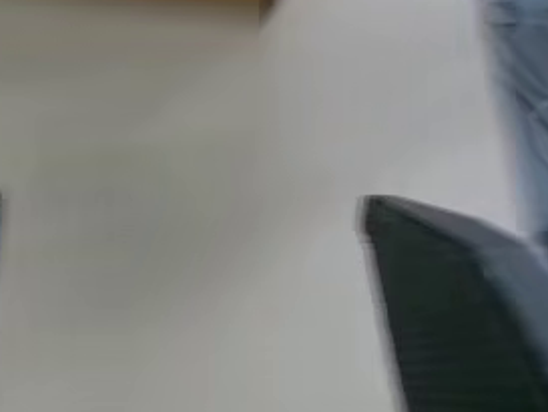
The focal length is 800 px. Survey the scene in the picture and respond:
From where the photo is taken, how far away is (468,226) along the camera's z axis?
0.088m

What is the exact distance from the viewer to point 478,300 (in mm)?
77

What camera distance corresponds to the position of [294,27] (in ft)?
0.794

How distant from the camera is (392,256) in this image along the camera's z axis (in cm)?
9.9

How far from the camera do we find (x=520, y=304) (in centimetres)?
7.2

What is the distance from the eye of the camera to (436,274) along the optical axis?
86 mm

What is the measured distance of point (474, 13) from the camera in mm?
261

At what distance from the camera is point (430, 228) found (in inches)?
3.49

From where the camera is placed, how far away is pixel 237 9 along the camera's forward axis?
0.234 metres
